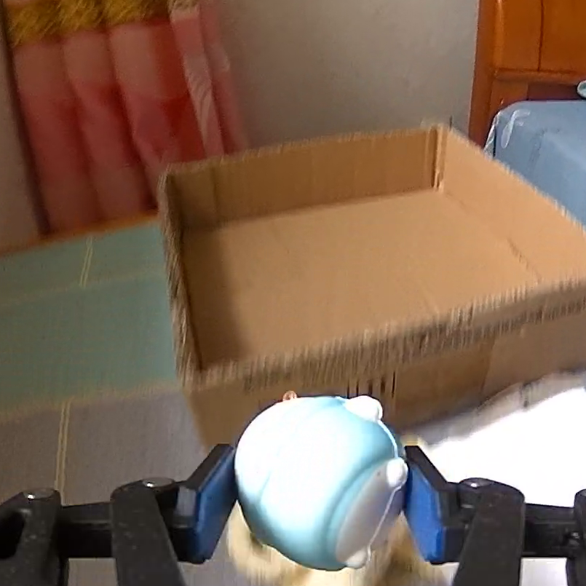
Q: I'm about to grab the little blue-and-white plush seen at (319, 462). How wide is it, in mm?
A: 38 millimetres
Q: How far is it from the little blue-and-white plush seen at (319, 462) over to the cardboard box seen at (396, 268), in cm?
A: 29 centimetres
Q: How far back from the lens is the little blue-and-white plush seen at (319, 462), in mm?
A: 114 millimetres
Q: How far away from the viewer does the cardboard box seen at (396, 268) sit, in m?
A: 0.39 metres
